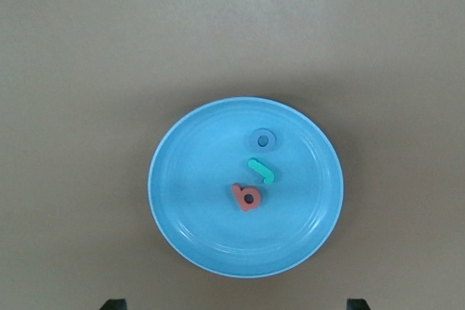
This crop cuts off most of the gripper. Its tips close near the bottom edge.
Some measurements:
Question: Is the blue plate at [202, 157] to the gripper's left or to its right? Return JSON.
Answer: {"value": "left"}

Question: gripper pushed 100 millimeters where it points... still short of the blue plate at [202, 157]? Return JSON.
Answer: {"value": true}

